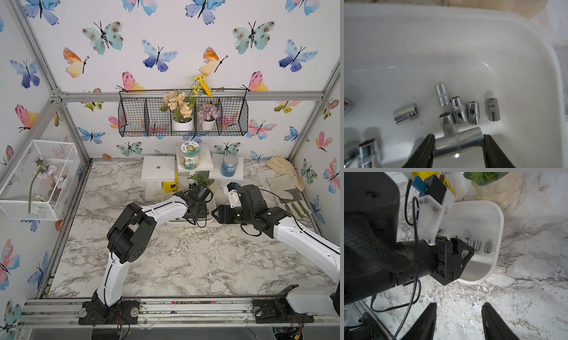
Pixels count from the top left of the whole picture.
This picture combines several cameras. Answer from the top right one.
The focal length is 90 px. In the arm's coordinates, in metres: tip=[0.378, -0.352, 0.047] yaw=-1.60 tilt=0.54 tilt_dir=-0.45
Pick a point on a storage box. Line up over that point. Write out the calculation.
Storage box: at (553, 75)
Going straight down, the gripper lands at: (458, 139)
Offset right in the picture ≈ 0.066 m
Offset up in the picture ≈ 0.057 m
Picture right, in the arm's axes = (cos(yaw), sin(yaw)) = (cos(-1.60), sin(-1.60)) = (-0.029, -1.000)
Picture up, in the arm's axes = (-sin(yaw), cos(yaw)) = (1.000, -0.029)
Move = offset right * picture right + offset up * picture up = 0.066 * (-0.029, -1.000) + 0.057 * (1.000, -0.029) = (0.055, -0.068) m
Goal = tip + move = (0.378, -0.352) + (0.055, -0.068) = (0.433, -0.420) m
Distance to move = sqrt(0.055^2 + (-0.068)^2) = 0.087 m
Lined up before the move (within 0.02 m)? 0.087 >= 0.02, so no
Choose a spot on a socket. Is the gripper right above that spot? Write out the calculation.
Socket: at (459, 142)
Going straight down, the gripper lands at: (458, 139)
Offset right in the picture ≈ -0.003 m
Offset up in the picture ≈ 0.005 m (as if seen from straight overhead; perspective puts the point's pixel below the landing spot)
Picture right, in the arm's axes = (cos(yaw), sin(yaw)) = (cos(-1.60), sin(-1.60)) = (-0.029, -1.000)
Picture up, in the arm's axes = (-sin(yaw), cos(yaw)) = (1.000, -0.029)
Move = offset right * picture right + offset up * picture up = -0.003 * (-0.029, -1.000) + 0.005 * (1.000, -0.029) = (0.005, 0.003) m
Goal = tip + move = (0.378, -0.352) + (0.005, 0.003) = (0.383, -0.349) m
Distance to move = sqrt(0.005^2 + 0.003^2) = 0.006 m
Lined up (within 0.02 m)? 0.006 < 0.02, so yes
